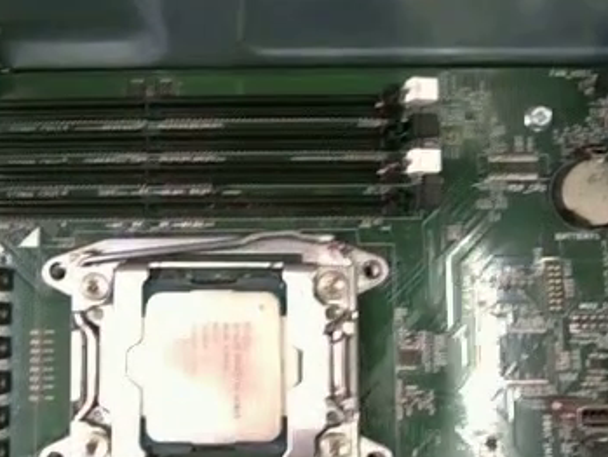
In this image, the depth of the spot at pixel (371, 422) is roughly 20.5cm.
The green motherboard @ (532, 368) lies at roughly 21.2cm from the camera.
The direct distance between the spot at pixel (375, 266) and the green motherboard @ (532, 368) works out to 5.5cm.
